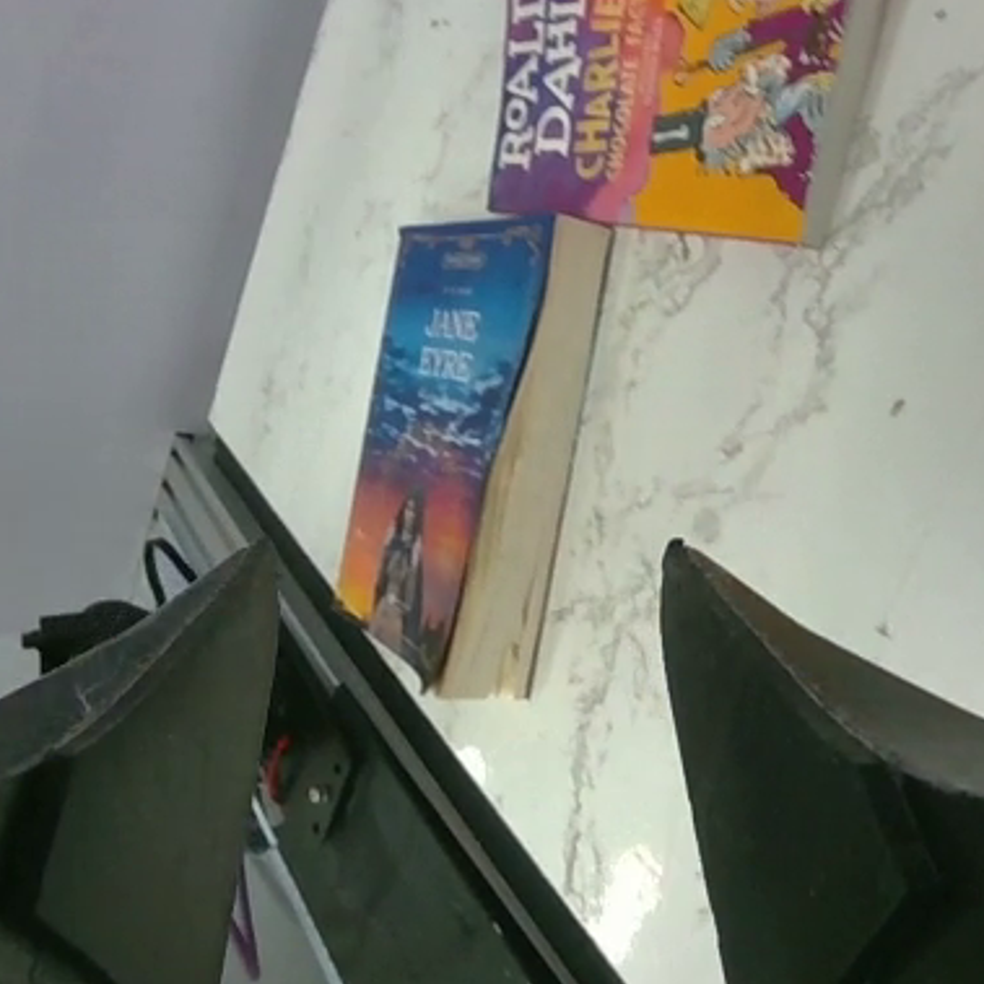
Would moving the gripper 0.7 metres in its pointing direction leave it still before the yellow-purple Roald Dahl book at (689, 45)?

No

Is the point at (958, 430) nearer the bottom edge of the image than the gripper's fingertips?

No.

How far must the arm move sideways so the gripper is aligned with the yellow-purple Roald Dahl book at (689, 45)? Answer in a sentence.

The lateral offset of the yellow-purple Roald Dahl book at (689, 45) from the gripper fingertips is 0.084 metres to the right.

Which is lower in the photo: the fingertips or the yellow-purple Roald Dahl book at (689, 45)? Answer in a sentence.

In the photo, the fingertips appear lower than the yellow-purple Roald Dahl book at (689, 45).

